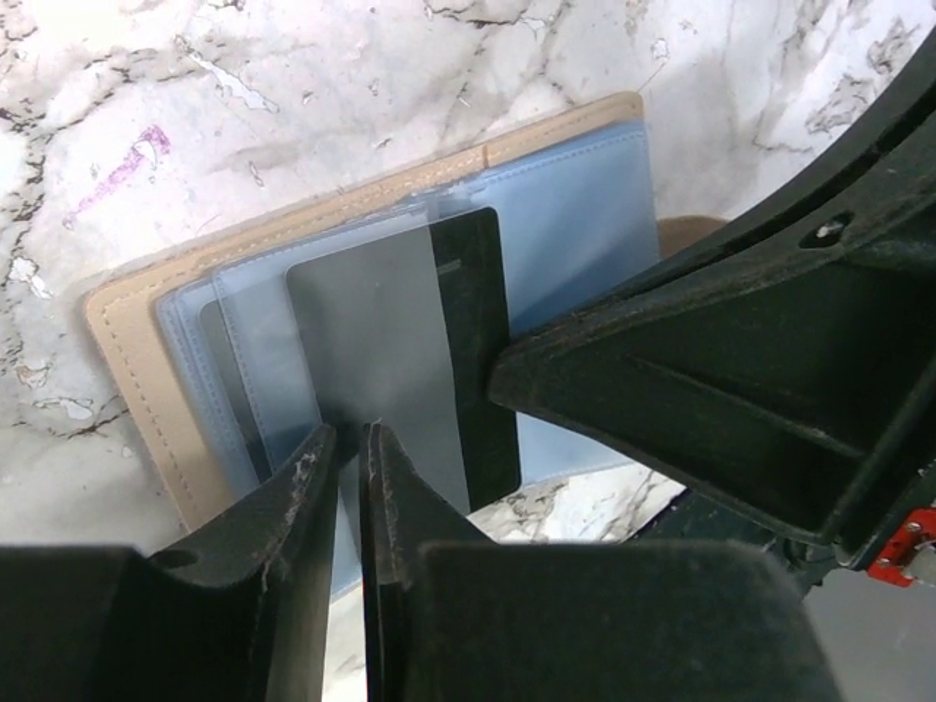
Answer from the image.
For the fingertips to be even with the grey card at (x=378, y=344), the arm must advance 2.0 cm.
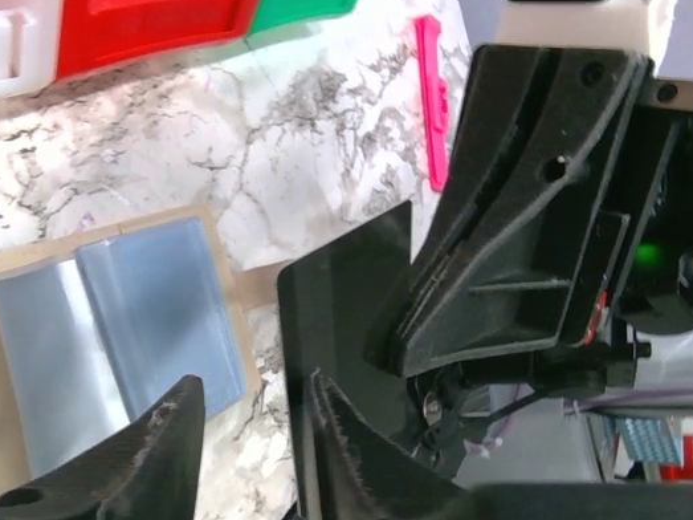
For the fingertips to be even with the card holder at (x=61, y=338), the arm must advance 5.6 cm.
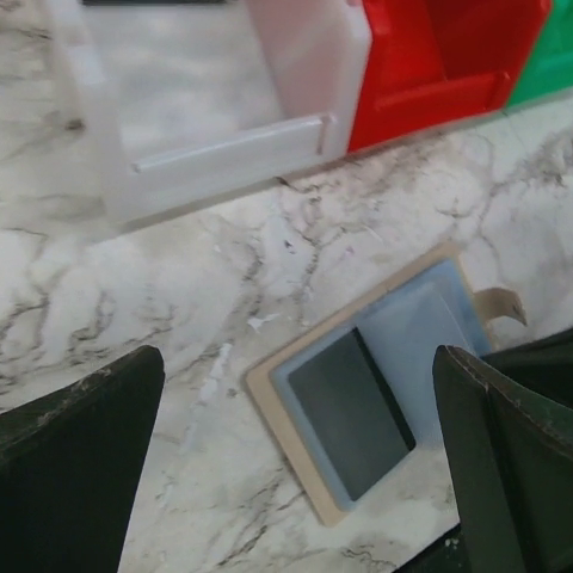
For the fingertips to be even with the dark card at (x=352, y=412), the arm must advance 5.8 cm.
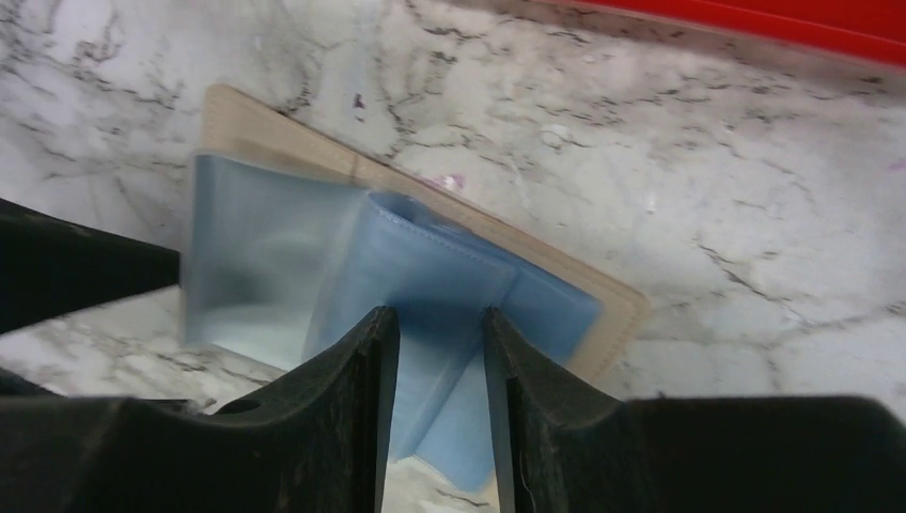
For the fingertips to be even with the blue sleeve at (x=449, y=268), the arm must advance 0.7 cm.
